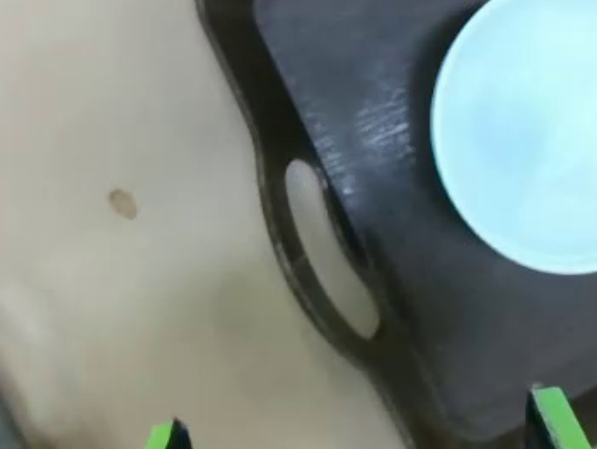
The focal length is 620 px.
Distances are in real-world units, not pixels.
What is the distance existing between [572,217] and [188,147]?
16.6cm

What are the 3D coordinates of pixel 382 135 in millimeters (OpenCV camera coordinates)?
(37, -39, 267)

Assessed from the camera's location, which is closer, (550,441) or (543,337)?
(550,441)

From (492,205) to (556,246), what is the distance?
33mm

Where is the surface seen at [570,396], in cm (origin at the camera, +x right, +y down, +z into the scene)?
(14.1, 9.1, 29.4)

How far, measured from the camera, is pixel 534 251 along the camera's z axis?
238mm

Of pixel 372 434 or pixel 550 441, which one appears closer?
pixel 550 441

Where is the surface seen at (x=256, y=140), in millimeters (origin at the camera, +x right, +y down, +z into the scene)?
(-17, -35, 254)

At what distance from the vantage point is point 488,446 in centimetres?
29.1

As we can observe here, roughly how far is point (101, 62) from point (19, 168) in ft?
0.201

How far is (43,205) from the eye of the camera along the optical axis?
10.48 inches

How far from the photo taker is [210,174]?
0.269 metres

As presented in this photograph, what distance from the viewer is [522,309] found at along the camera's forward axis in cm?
28.5

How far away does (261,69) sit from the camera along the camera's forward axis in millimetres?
262

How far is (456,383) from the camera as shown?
0.289 m

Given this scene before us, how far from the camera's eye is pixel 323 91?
0.860ft

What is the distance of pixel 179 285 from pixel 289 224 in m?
0.057

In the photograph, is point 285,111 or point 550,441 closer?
point 550,441

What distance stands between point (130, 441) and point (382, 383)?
127mm

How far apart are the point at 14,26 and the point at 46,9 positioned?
0.017m

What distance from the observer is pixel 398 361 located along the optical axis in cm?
28.3
